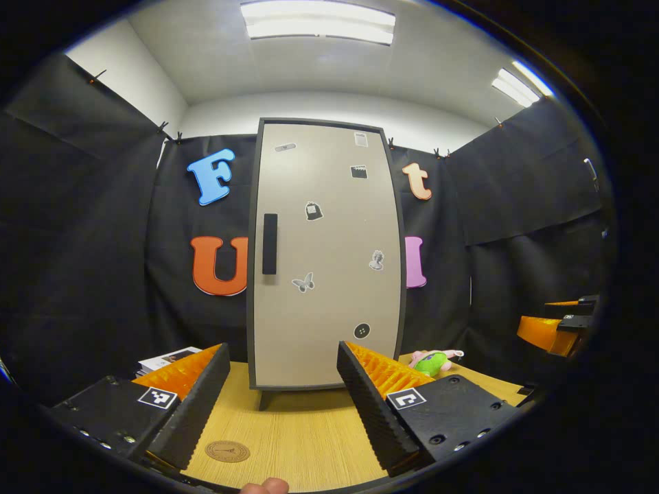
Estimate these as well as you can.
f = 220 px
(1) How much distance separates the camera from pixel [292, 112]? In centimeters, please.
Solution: 144.5 cm
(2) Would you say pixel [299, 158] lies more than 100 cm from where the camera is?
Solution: No
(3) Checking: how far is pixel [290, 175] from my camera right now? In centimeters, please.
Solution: 50.8 cm
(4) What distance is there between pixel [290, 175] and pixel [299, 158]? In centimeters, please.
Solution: 6.8 cm
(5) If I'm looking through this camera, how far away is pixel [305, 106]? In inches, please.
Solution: 58.0 in
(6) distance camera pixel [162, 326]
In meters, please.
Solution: 0.717 m
